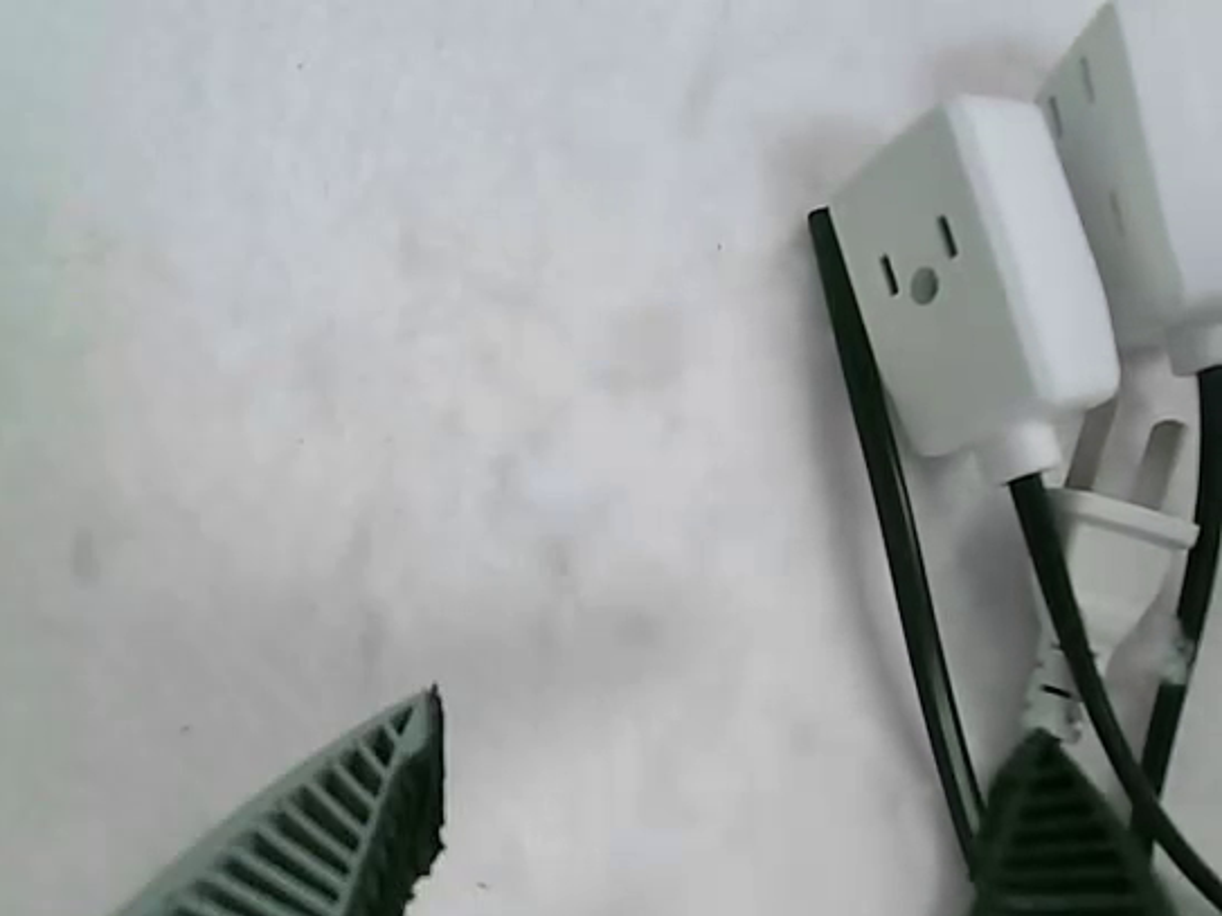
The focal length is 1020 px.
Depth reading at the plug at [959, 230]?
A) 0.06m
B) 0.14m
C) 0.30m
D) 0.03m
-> B) 0.14m
